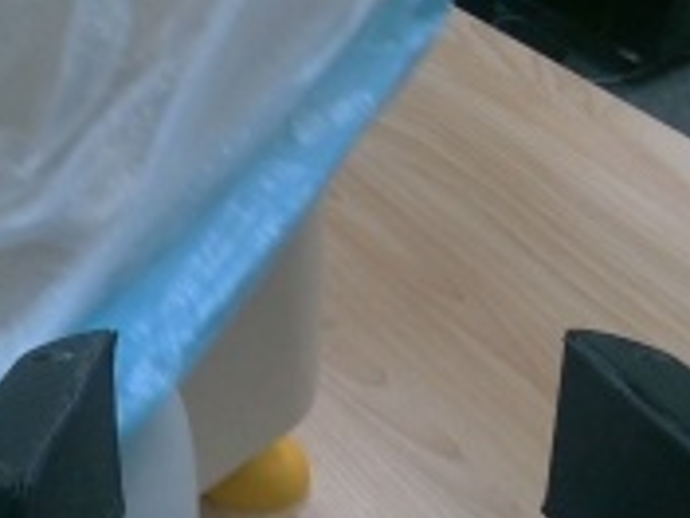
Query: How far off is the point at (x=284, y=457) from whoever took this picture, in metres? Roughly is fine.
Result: 0.34 metres
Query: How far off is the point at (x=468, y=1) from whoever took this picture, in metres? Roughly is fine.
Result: 1.75 metres
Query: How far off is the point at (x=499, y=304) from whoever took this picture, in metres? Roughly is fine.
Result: 0.42 metres
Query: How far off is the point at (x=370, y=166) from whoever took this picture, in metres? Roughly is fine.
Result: 0.50 metres
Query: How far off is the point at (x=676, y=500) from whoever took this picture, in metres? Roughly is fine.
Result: 0.08 metres
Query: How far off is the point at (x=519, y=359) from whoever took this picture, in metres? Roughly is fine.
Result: 0.39 metres
